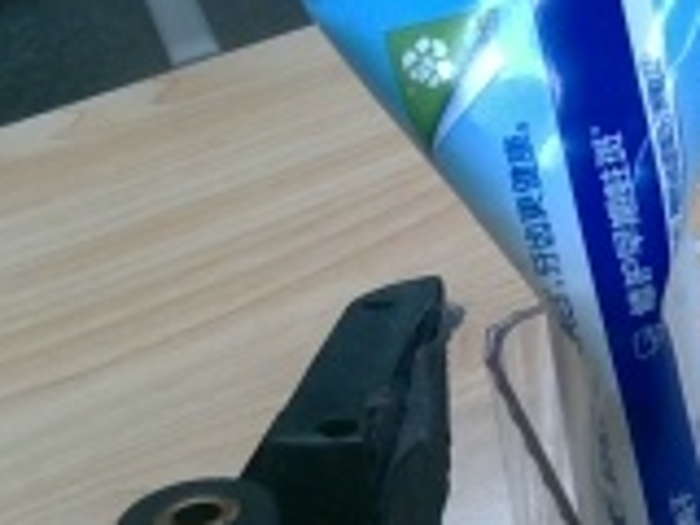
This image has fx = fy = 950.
(1) Say how much deeper the surface at (59, 422) sits than the surface at (640, 290).
Solution: 7.0 inches.
(2) Say how much deeper the surface at (452, 255) sits than the surface at (457, 514).
Solution: 2.3 inches.
(3) Say how much deeper the surface at (400, 185) sits than the surface at (614, 435).
Solution: 8.3 inches.
(4) distance from the surface at (452, 255) to the surface at (400, 185)?
Solution: 1.5 inches.
(5) What is the depth value of the surface at (59, 290)?
Solution: 13.4 inches.
(6) So how far is the surface at (59, 290) from the surface at (614, 435)?
Solution: 9.5 inches.
